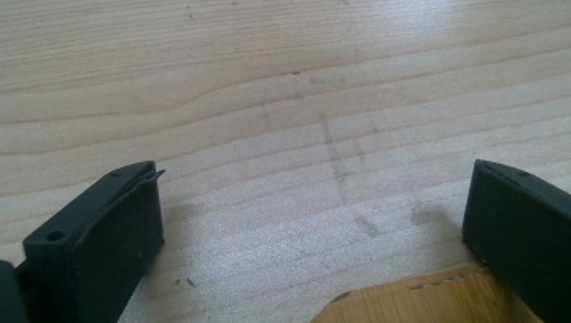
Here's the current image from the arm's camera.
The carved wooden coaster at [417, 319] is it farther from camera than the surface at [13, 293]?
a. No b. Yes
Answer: b
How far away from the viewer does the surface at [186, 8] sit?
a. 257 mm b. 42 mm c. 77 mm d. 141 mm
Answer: d
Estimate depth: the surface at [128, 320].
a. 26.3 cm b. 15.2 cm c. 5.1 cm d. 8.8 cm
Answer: d
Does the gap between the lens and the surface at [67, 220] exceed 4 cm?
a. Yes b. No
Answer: a
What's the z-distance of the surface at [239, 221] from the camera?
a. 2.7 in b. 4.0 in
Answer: b
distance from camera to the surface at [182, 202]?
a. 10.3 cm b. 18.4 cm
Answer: a
